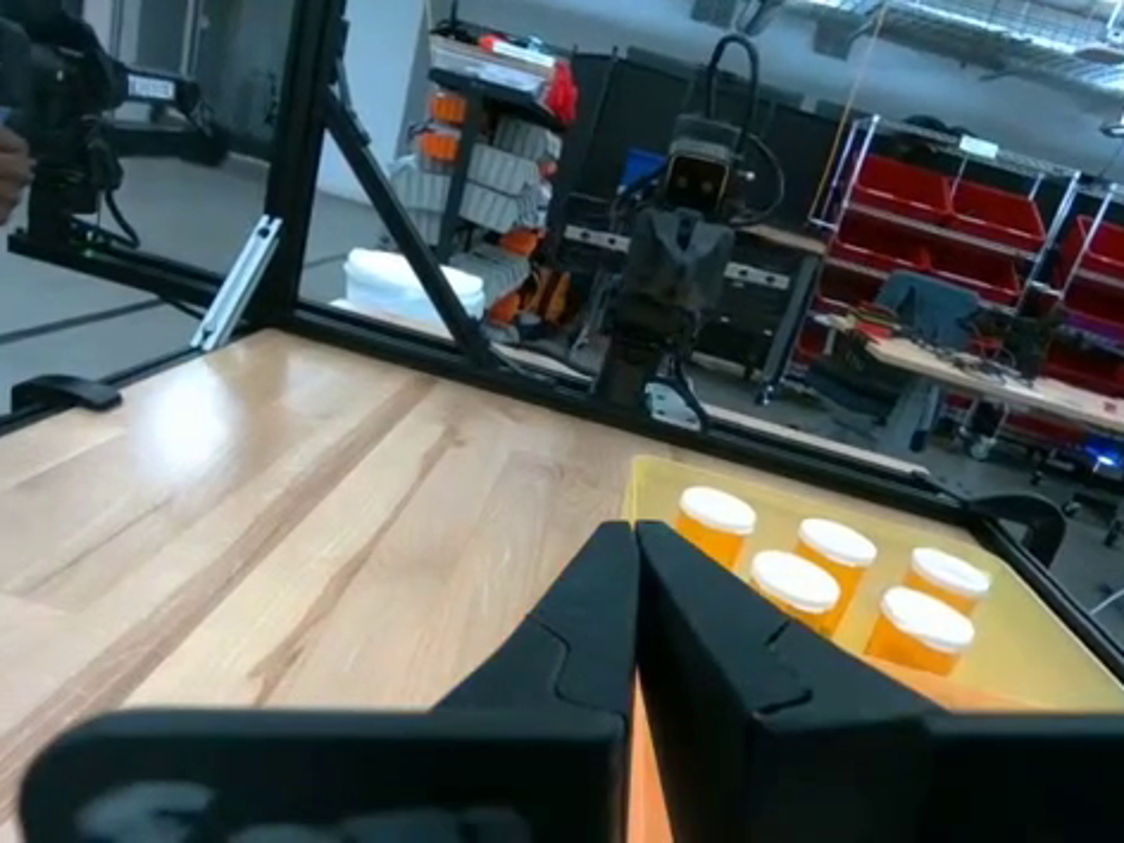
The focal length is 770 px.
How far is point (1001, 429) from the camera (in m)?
3.846
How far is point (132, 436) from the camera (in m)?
0.491
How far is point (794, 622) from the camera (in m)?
0.073
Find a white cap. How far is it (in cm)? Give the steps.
Position in the image: (791, 579)
Opposite edges: (752, 559), (838, 602)
Size in pixels = √((838 − 752)² + (602 − 559)²) = 96 px
True size ≈ 4.6 cm
Distance = focal length × true size ÷ size in pixels = 770 × 4.6 ÷ 96 = 36.9 cm
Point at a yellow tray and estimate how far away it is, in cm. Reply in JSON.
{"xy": [1029, 663], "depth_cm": 44.0}
